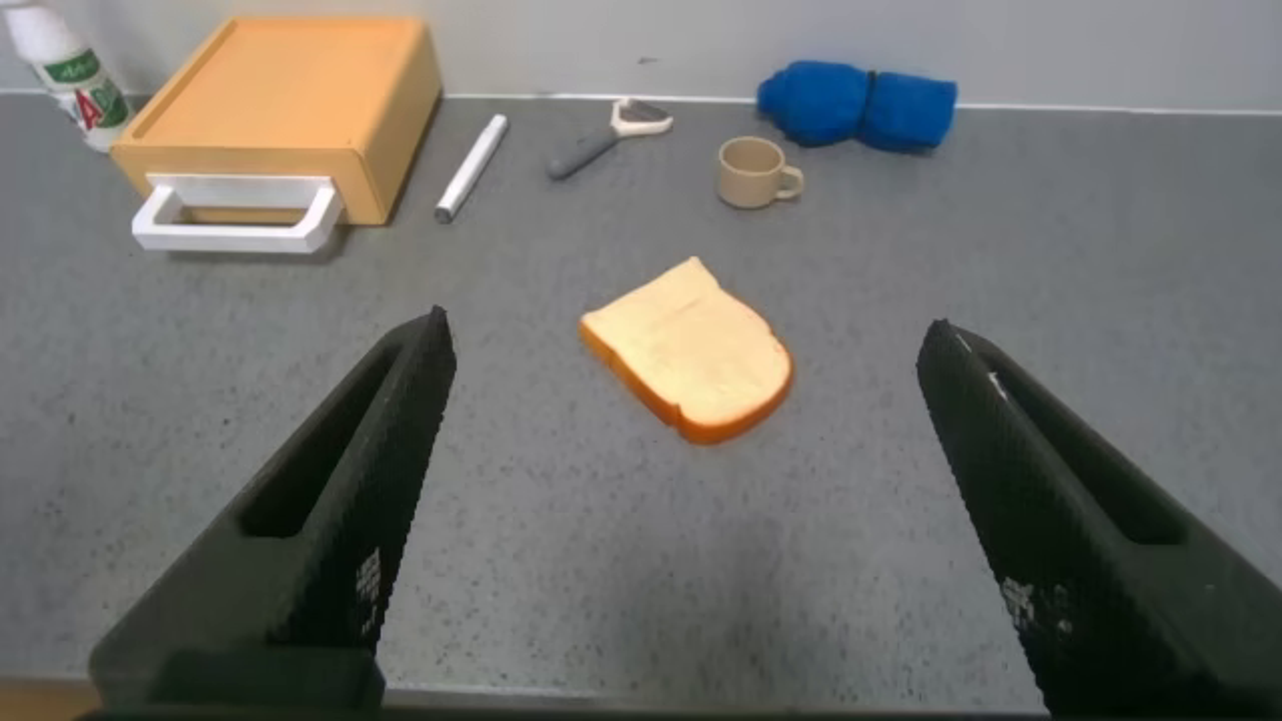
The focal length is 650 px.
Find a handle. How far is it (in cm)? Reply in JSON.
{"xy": [207, 191], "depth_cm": 51.4}
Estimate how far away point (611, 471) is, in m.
0.41
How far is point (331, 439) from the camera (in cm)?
9.0
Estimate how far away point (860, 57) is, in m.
0.63
